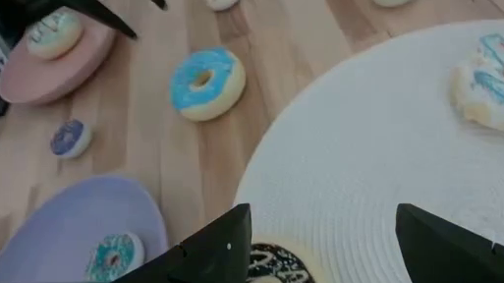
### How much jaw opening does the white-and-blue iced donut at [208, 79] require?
7.8 centimeters, roughly.

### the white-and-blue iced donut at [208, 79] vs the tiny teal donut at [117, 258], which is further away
The more distant is the white-and-blue iced donut.

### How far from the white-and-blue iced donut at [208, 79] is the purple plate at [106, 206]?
It's about 15.9 centimeters.

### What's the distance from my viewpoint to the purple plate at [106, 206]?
That's 30.8 centimeters.

